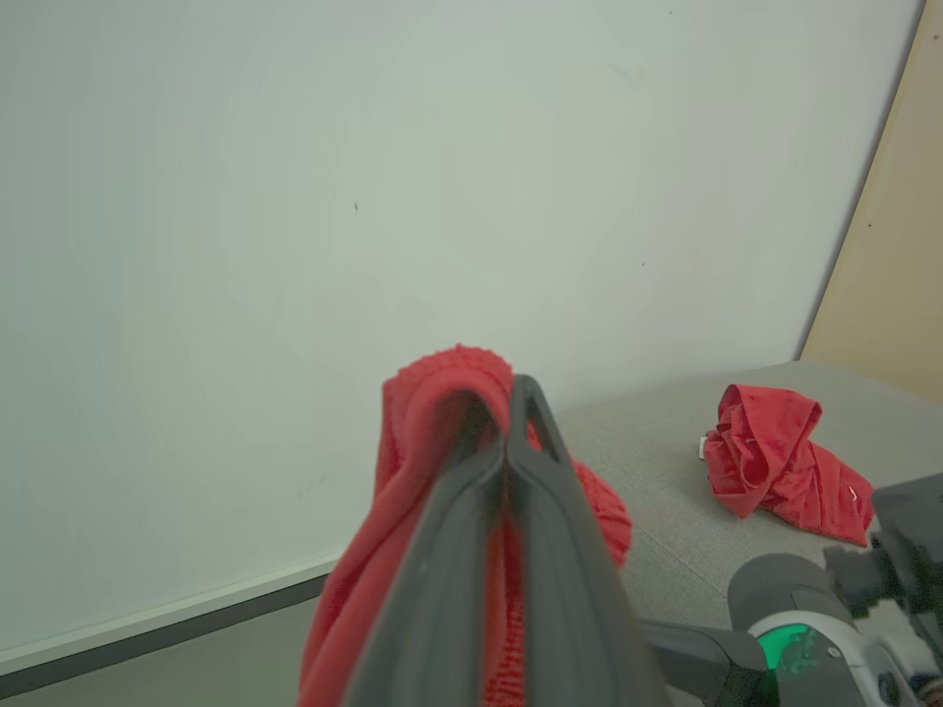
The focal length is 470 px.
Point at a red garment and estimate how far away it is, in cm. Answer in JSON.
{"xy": [773, 469], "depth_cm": 49.2}
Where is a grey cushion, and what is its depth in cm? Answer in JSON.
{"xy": [896, 435], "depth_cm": 85.9}
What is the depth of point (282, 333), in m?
0.581
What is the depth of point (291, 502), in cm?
67.5
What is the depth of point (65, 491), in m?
0.509
